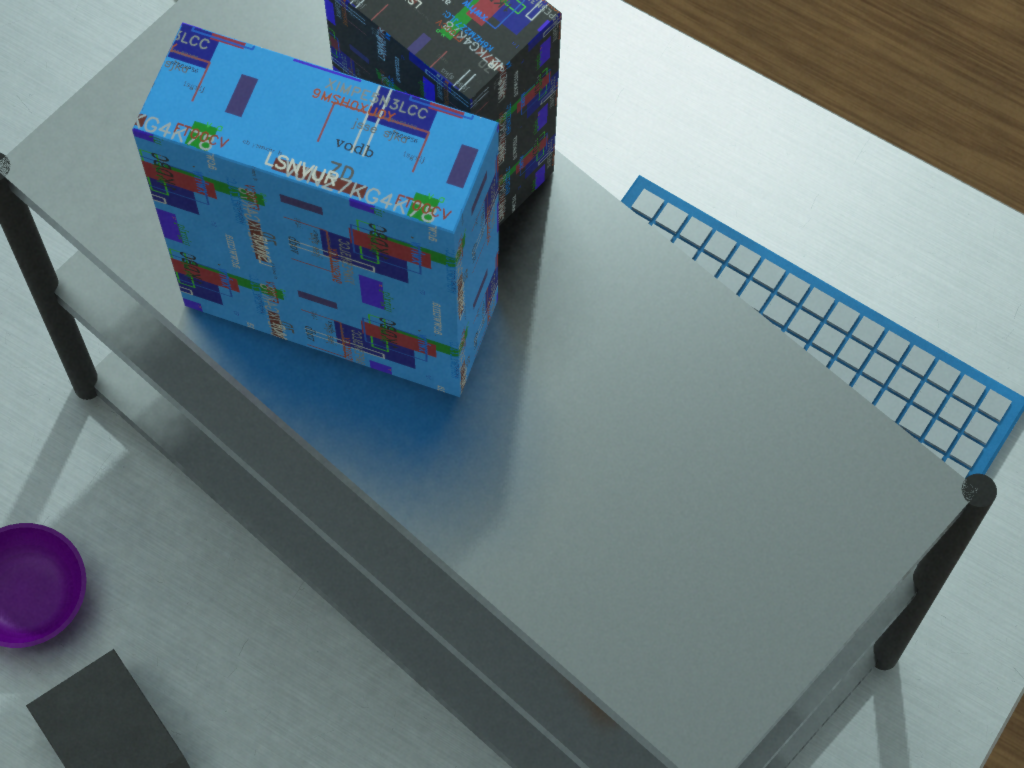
How far does the camera sit from the spot at pixel x=263, y=638 in m?
About 1.49 meters
I'd like to know the distance between the bowl at x=37, y=584 and the box at x=324, y=206. (in m)
About 0.54 meters
Depth reading at the box at x=324, y=206 in m?
About 1.05 meters
Which is farther away in this picture, the spot at pixel x=555, y=503 or the spot at pixel x=131, y=393?
The spot at pixel x=131, y=393
